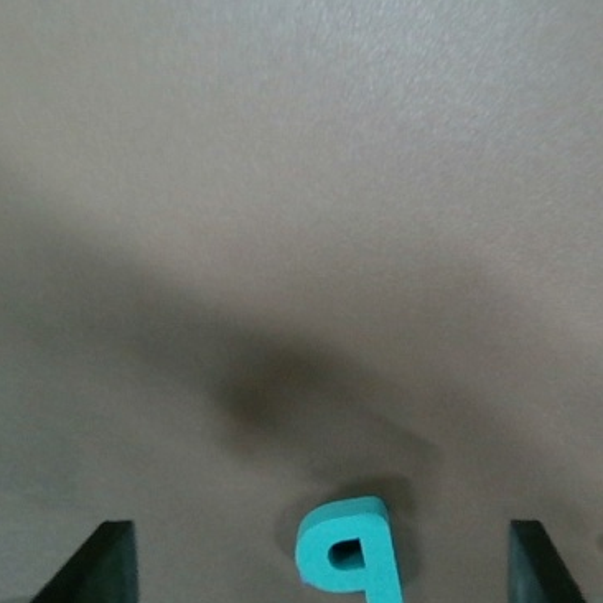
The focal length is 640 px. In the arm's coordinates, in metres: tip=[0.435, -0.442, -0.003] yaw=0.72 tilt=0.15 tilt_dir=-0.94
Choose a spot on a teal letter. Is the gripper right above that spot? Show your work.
Teal letter: pixel (346, 554)
Where the gripper would land: (324, 535)
Error right in the picture ≈ 0.005 m
Error up in the picture ≈ -0.003 m
Picture right, in the arm's axes = (cos(yaw), sin(yaw)) = (cos(0.72), sin(0.72)) = (0.752, 0.659)
Picture up, in the arm's axes = (-sin(yaw), cos(yaw)) = (-0.659, 0.752)
Move = error right * picture right + error up * picture up = 0.005 * (0.752, 0.659) + (-0.003) * (-0.659, 0.752) = (0.006, 0.001) m
Target = tip + move = (0.435, -0.442) + (0.006, 0.001) = (0.441, -0.441) m
Length of the move = sqrt(0.006^2 + 0.001^2) = 0.006 m
Lined up (within 0.02 m)? 0.006 < 0.02, so yes
